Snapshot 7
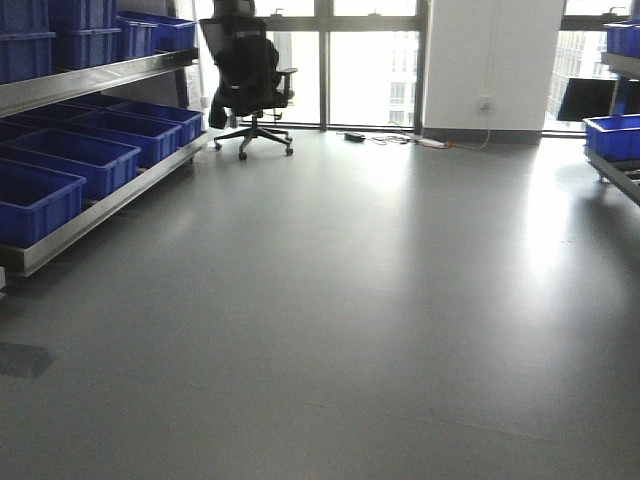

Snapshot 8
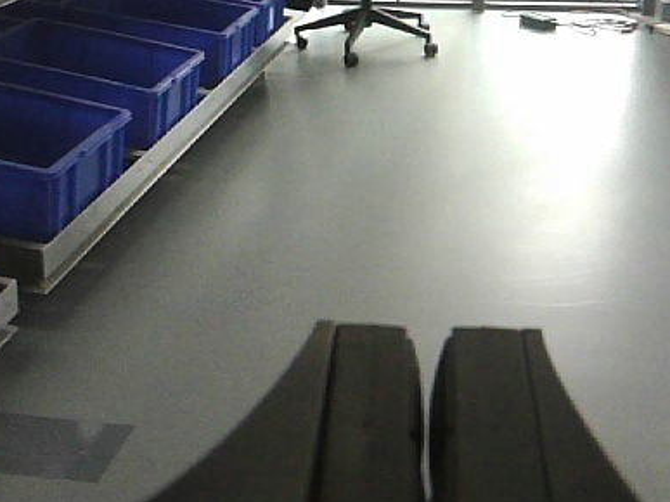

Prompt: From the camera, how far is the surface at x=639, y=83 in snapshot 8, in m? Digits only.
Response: 3.13

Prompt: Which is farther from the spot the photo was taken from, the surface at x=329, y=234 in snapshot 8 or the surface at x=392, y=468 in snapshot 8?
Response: surface at x=329, y=234 in snapshot 8

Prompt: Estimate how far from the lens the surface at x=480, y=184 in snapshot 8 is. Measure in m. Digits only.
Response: 2.42

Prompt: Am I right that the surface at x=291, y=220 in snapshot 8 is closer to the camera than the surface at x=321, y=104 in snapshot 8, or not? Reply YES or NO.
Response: YES

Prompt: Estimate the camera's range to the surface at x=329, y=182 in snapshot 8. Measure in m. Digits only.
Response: 2.47

